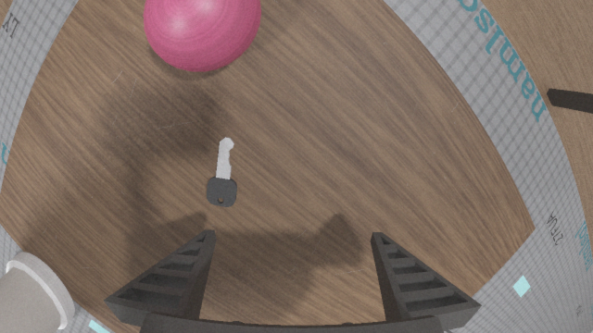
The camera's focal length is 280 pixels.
Before approaching the key, how far must I move horizontally and vertically to be lined up? Tell me briefly.
Approximately 4.3 centimeters to the left and 1.0 centimeters up.
How far forward of the tool tip is the key, along the tool axis? Answer in a sentence.
I'd say 3.9 centimeters.
Operator question: is the ball on the right of the gripper? (Y/N)
N
